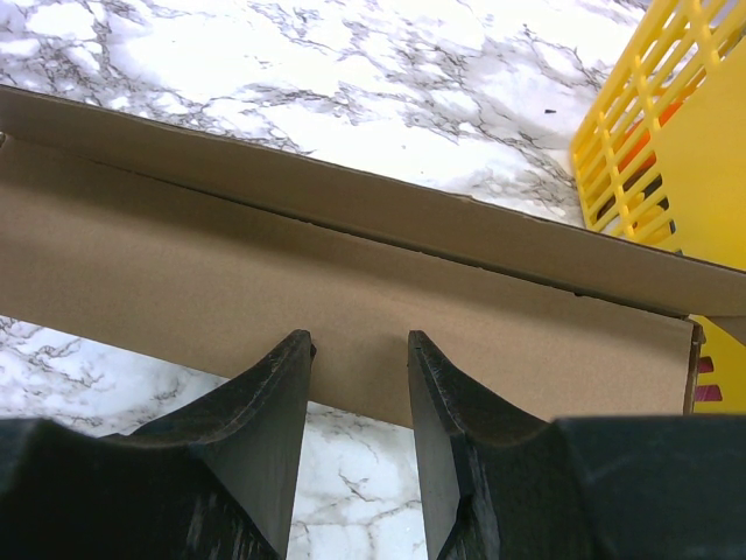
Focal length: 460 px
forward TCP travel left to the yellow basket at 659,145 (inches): 6
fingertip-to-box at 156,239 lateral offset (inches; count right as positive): -3
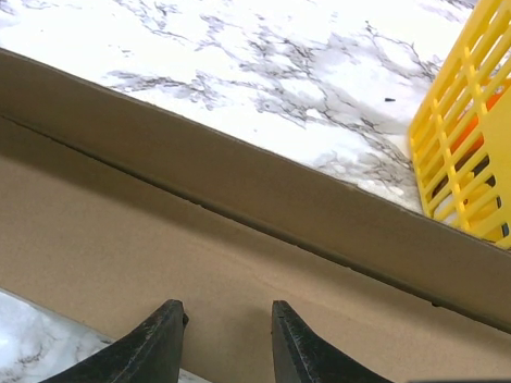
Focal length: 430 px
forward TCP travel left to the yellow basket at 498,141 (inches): 5
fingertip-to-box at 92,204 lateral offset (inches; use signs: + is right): -2
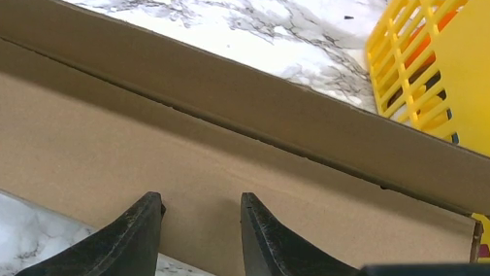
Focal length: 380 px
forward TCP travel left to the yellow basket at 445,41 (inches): 6
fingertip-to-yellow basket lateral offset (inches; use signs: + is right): 7
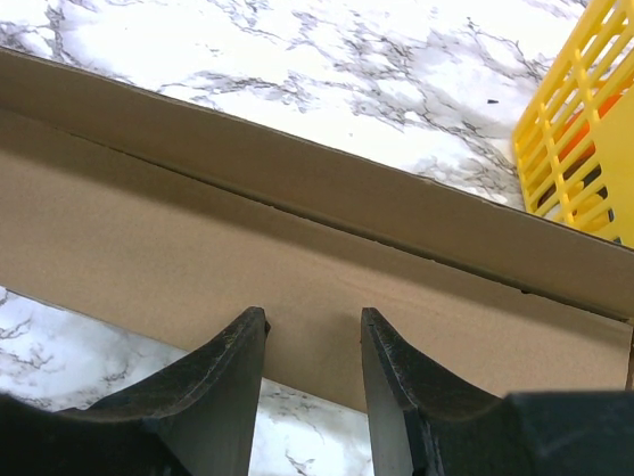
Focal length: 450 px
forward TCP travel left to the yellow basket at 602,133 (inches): 6
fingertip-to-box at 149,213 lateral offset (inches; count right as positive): -2
